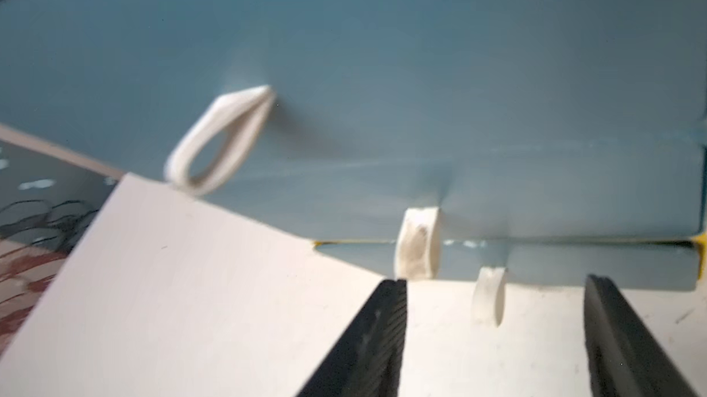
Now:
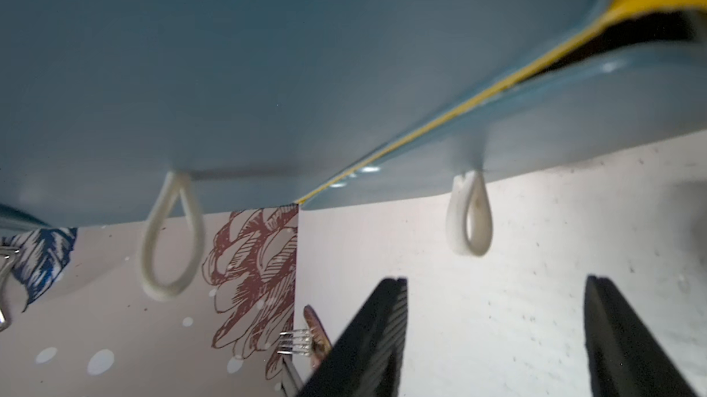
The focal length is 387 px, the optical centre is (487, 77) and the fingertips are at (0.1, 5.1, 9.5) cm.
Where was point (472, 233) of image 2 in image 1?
[494, 310]
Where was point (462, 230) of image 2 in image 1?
[492, 306]
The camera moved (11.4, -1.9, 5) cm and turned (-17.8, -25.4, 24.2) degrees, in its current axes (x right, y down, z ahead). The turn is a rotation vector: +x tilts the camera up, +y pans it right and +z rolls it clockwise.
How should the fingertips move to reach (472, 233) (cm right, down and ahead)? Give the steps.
Match in image 1: (494, 310)
Lens distortion: small
With the camera's turn undone = (494, 310) rotated by (17.8, 25.4, -24.2) degrees = (741, 133)
Shift in x = 741 - 472 = 269 px
Pixels from centre = 741 - 487 = 254 px
Depth = (focal length × move right - pixels from centre × move ahead) / shift = (387 × 11.4 - 254 × 5) / 269 = (4411.8 - 1270) / 269 = 3141.8 / 269 = 11.7 cm
Right of the camera ≈ -0.5 cm
Down from the camera ≈ 4.4 cm
Offset = (right, down, depth) - fingertips = (-0.5, 4.4, 11.7) - (0.1, 5.1, 9.5) = (-0.6, -0.7, 2.2) cm
Is that point where the fingertips would close? no
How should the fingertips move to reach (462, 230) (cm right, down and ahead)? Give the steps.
Match in image 1: (492, 306)
Lens distortion: small
With the camera's turn undone = (492, 306) rotated by (17.8, 25.4, -24.2) degrees = (737, 130)
Shift in x = 737 - 462 = 275 px
Pixels from centre = 737 - 487 = 250 px
Depth = (focal length × move right - pixels from centre × move ahead) / shift = (387 × 11.4 - 250 × 5) / 275 = (4411.8 - 1250) / 275 = 3161.8 / 275 = 11.5 cm
Right of the camera ≈ -0.8 cm
Down from the camera ≈ 4.3 cm
Offset = (right, down, depth) - fingertips = (-0.8, 4.3, 11.5) - (0.1, 5.1, 9.5) = (-0.9, -0.8, 2.0) cm
Is that point where the fingertips would close? no
